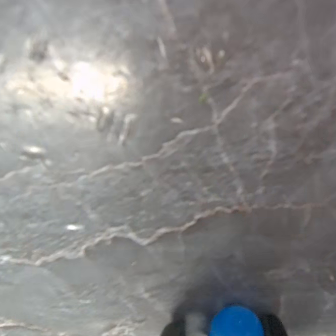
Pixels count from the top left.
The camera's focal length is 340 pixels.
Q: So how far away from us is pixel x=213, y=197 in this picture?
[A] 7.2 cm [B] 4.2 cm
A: [A] 7.2 cm
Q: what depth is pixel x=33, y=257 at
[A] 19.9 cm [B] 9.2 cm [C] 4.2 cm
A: [B] 9.2 cm
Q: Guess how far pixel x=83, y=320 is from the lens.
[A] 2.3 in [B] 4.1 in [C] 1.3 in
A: [B] 4.1 in
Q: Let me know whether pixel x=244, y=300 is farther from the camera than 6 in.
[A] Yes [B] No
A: [B] No
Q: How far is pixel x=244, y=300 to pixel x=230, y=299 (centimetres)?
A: 0.4 cm.
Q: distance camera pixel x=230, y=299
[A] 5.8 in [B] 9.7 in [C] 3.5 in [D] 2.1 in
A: [C] 3.5 in
